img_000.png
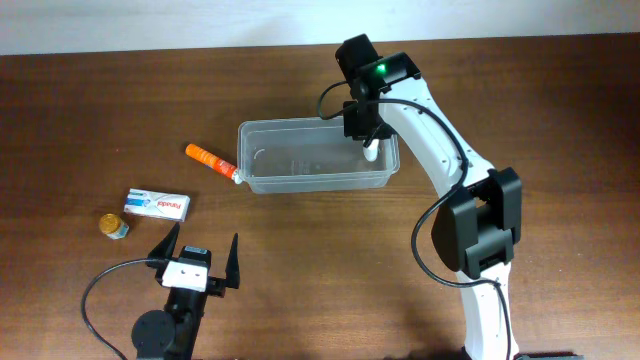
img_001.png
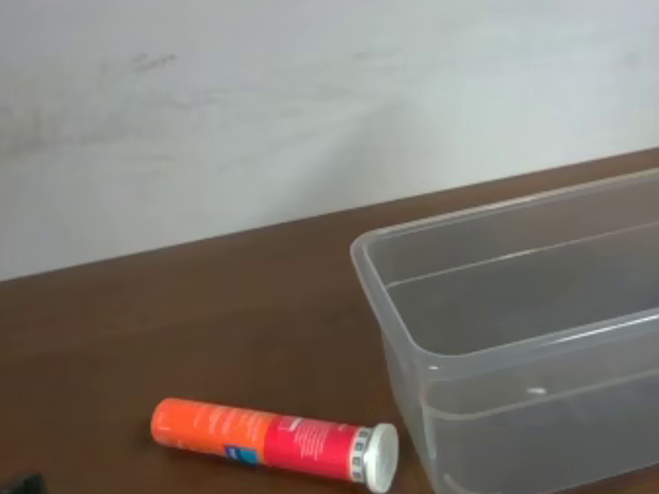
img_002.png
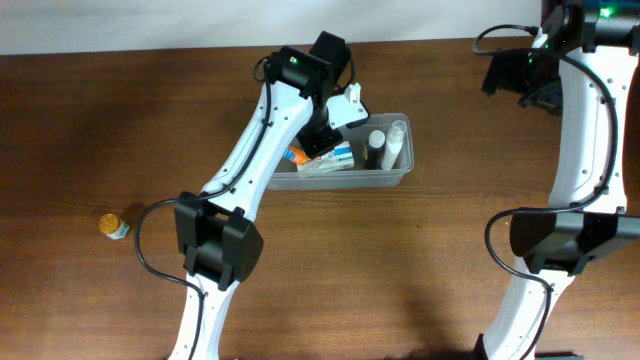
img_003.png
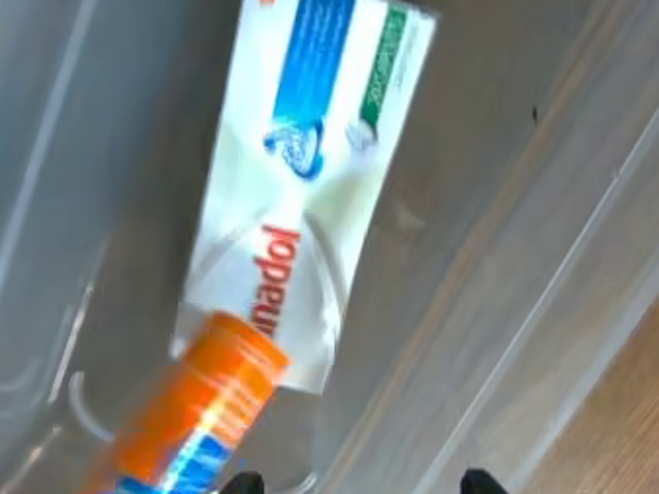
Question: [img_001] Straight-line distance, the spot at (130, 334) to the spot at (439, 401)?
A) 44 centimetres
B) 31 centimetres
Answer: B

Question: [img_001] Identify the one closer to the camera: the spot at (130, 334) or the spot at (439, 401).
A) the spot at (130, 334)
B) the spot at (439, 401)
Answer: B

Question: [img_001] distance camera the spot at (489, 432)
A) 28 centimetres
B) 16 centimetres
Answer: A

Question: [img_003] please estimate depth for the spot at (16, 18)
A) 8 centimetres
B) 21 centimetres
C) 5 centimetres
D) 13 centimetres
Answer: B

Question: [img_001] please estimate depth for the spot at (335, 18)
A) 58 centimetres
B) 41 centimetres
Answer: A

